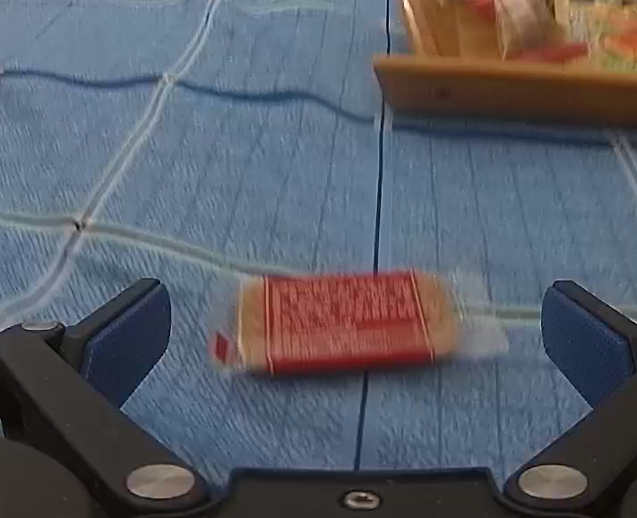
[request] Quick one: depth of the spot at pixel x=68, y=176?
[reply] 26.1cm
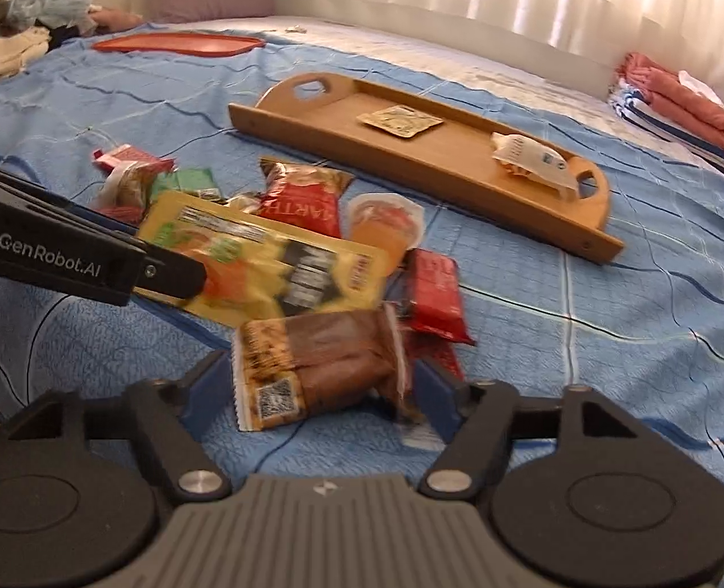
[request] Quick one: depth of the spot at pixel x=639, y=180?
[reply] 51.5cm
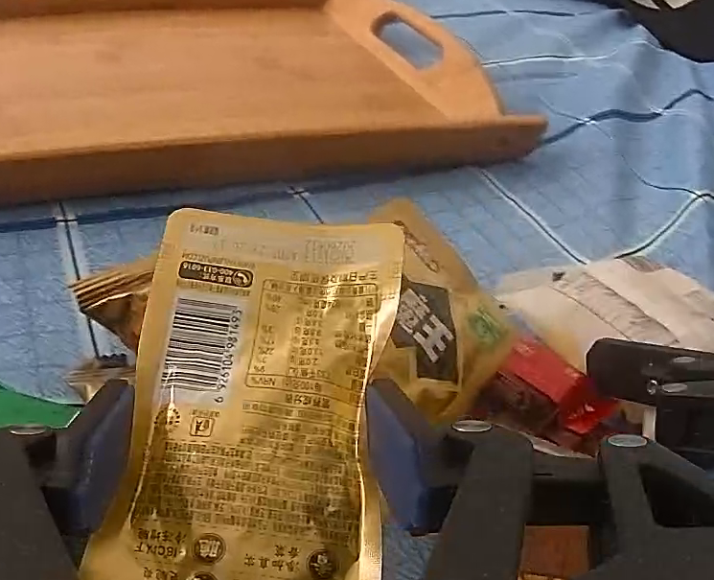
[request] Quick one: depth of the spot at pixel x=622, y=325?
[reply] 24.0cm
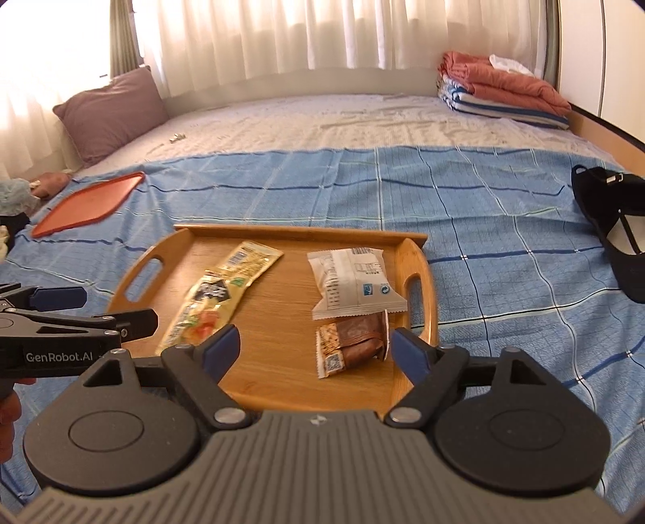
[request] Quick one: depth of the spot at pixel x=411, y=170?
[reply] 56.2cm
